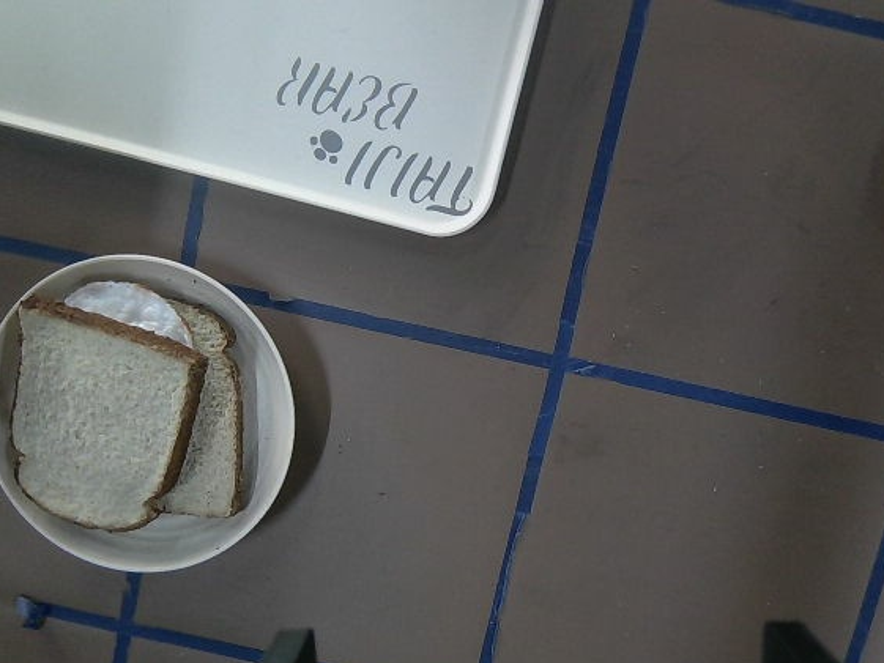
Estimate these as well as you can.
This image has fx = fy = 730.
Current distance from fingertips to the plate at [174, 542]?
387 mm
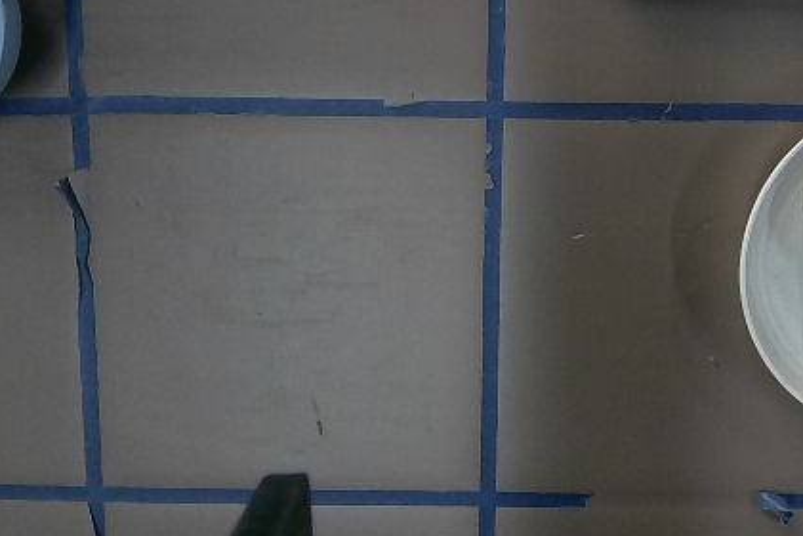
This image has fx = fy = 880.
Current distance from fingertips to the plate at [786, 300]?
393 mm
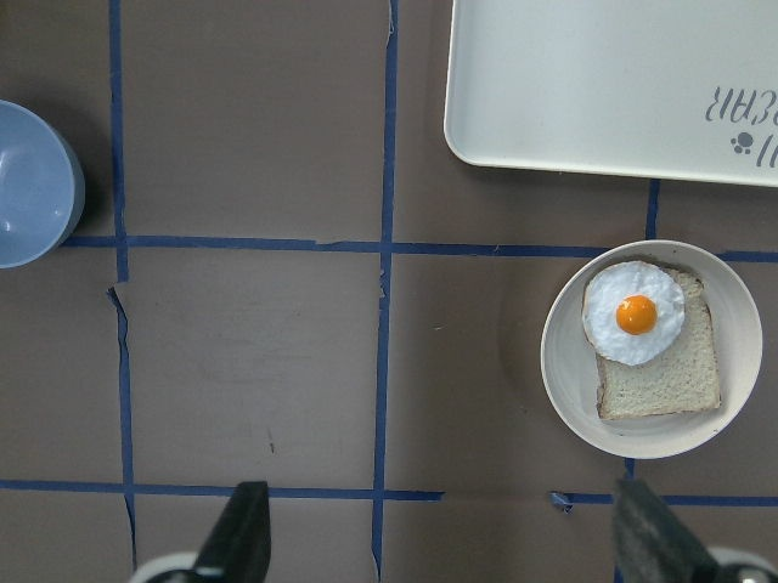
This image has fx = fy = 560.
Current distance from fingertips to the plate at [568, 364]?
393 mm
